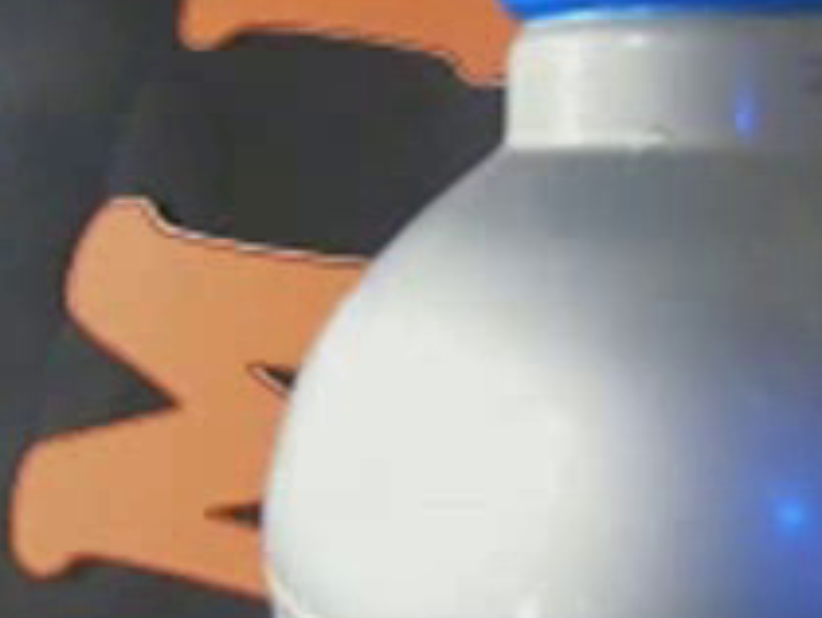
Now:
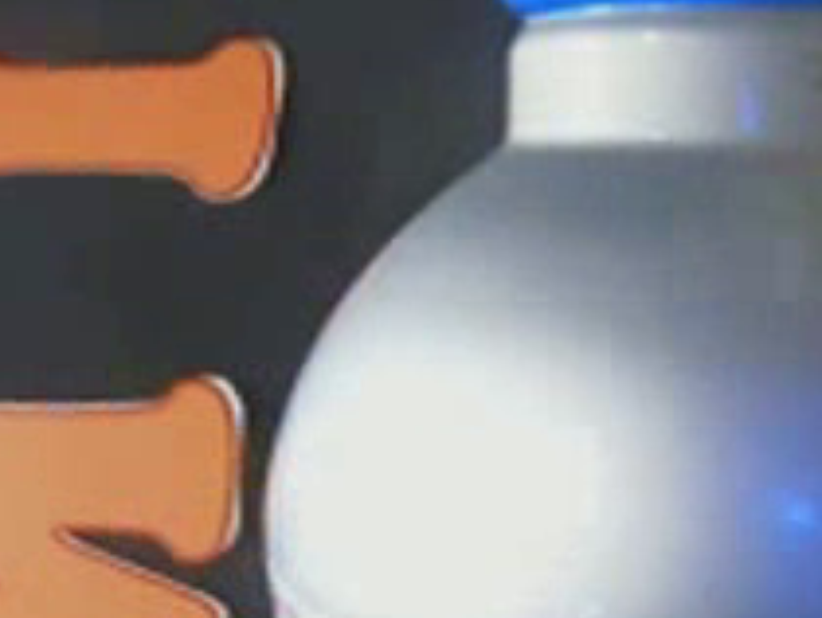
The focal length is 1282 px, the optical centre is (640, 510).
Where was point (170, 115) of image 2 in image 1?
[446, 0]
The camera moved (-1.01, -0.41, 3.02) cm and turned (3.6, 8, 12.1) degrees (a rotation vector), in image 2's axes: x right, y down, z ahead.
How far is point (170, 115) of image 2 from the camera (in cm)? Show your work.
In image 1: (446, 0)
Lens distortion: too large to triangulate
Depth by eye ≈ 70.1 cm
